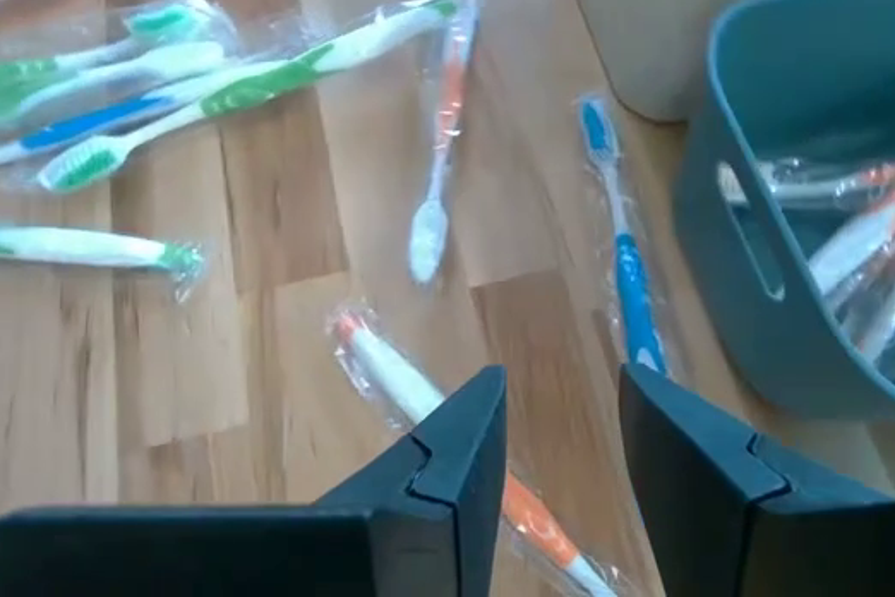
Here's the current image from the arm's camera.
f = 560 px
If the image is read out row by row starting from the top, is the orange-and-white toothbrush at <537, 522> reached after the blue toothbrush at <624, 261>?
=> yes
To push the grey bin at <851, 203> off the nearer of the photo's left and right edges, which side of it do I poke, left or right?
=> left
